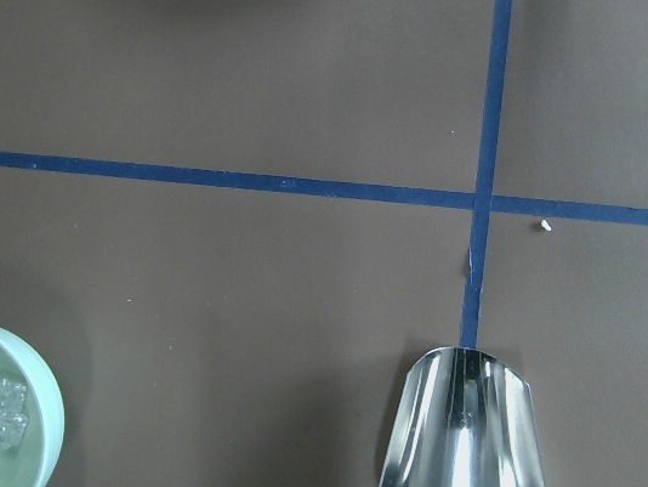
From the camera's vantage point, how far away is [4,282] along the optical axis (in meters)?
0.370

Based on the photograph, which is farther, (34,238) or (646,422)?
(34,238)

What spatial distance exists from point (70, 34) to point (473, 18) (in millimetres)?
256

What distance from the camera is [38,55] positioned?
0.368m

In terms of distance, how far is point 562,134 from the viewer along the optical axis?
334 mm

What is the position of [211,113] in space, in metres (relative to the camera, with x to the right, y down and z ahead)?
(-0.071, -0.082, 0.356)

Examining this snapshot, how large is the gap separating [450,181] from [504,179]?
3.2 cm

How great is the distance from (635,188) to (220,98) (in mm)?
258

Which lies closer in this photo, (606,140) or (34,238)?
(606,140)

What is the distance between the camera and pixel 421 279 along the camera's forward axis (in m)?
0.342

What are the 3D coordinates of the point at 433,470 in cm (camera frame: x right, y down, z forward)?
(6.2, 12.8, 31.7)

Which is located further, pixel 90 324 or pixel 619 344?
pixel 90 324

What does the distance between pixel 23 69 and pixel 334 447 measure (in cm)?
31.5

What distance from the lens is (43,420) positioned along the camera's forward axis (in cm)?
33.6

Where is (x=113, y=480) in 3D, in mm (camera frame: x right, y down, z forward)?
(-135, 152, 362)

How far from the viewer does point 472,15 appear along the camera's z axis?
1.113ft

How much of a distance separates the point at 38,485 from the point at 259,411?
131 mm

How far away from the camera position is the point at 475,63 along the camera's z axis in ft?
1.112

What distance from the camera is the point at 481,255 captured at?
1.111 feet

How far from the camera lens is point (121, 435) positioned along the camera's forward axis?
14.25 inches

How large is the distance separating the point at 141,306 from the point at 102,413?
0.074 metres
